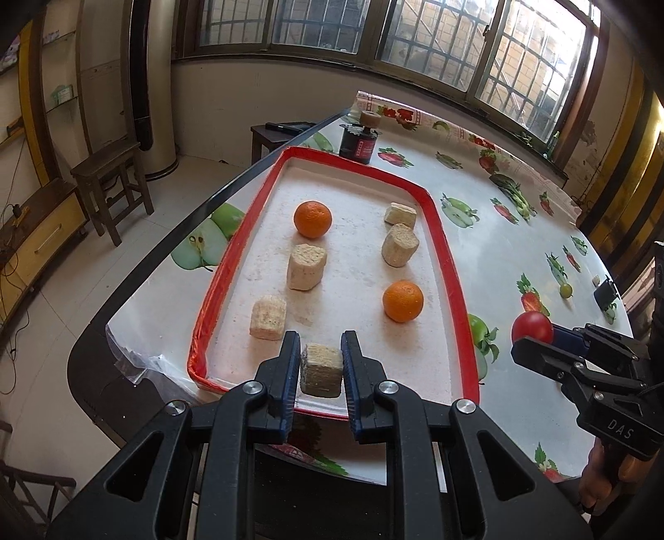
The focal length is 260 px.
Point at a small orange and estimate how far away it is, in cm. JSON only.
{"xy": [402, 298], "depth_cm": 19.5}
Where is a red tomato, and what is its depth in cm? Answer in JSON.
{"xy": [535, 325], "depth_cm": 11.8}
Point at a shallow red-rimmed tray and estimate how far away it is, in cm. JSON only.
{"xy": [427, 353], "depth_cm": 19.7}
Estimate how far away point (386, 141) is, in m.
0.523
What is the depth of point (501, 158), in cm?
55.1
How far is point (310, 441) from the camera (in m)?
0.137
